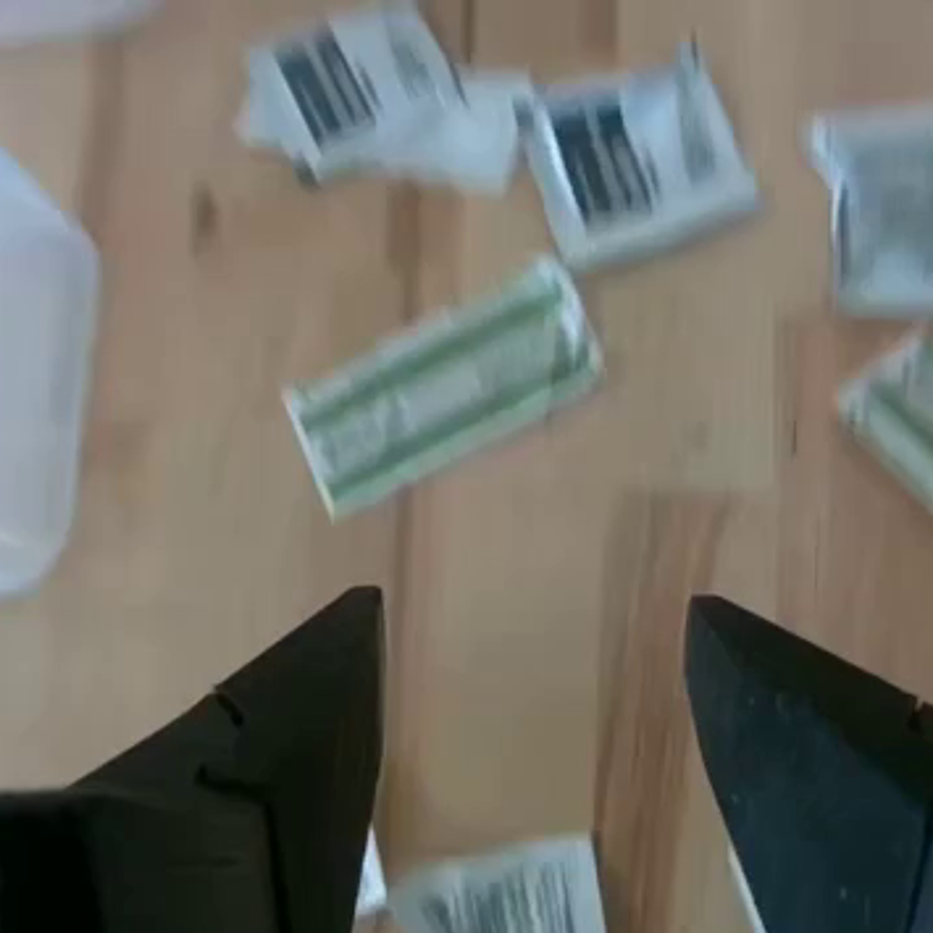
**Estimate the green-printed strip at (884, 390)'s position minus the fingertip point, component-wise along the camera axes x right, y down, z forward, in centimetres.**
(9.7, -4.3, 10.9)

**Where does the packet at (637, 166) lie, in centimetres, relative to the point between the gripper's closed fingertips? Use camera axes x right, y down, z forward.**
(3.8, -10.8, 13.1)

